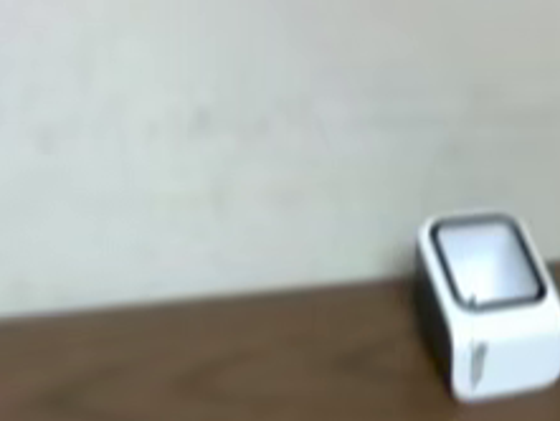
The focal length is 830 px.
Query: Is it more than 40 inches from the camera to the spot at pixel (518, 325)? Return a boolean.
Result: false
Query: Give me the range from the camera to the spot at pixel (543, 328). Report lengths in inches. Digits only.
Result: 21.1
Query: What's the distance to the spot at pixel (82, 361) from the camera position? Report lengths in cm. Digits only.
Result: 60.7
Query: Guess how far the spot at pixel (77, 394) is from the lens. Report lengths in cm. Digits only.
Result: 57.8
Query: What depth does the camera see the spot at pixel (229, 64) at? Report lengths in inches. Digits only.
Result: 23.3
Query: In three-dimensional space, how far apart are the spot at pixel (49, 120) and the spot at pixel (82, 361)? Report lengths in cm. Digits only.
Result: 16.3
